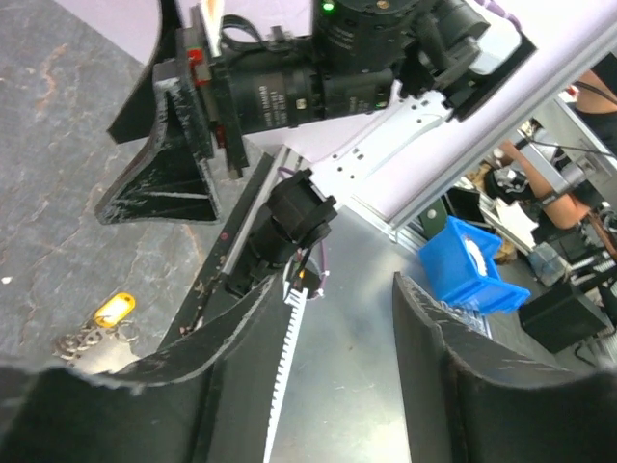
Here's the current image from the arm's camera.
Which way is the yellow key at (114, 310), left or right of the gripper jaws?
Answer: Left
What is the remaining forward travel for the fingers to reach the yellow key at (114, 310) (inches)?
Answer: 5.1 in
